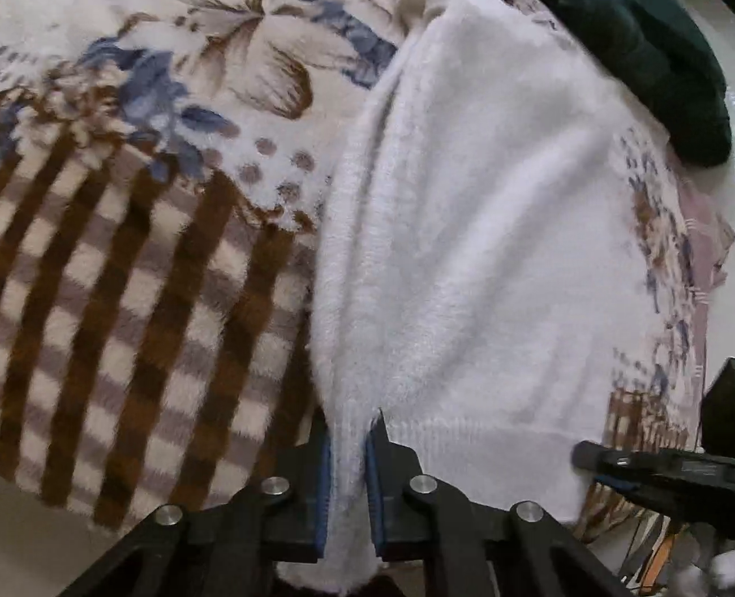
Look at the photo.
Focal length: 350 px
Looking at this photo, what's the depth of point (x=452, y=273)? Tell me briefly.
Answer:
Around 0.192 m.
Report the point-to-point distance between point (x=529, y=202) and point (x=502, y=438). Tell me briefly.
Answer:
Roughly 0.168 m in a straight line.
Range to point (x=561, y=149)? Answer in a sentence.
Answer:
Point (x=561, y=149) sits about 0.265 m away.
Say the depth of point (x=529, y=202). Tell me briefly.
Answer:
0.232 m or so.
